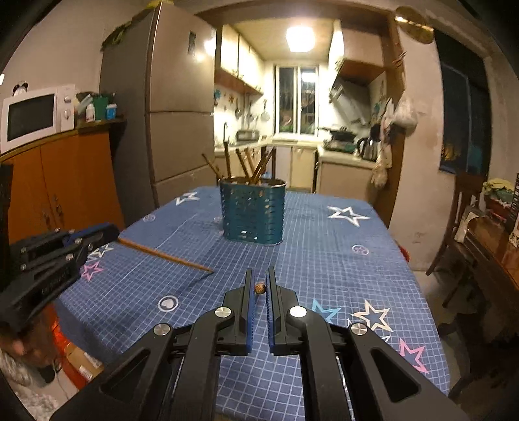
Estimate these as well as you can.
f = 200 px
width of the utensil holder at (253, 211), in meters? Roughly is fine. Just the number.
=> 0.14
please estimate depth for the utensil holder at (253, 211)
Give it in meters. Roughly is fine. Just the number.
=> 0.44
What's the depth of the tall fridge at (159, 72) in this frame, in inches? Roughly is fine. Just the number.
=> 27
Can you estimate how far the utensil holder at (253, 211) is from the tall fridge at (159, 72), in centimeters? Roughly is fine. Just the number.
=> 88
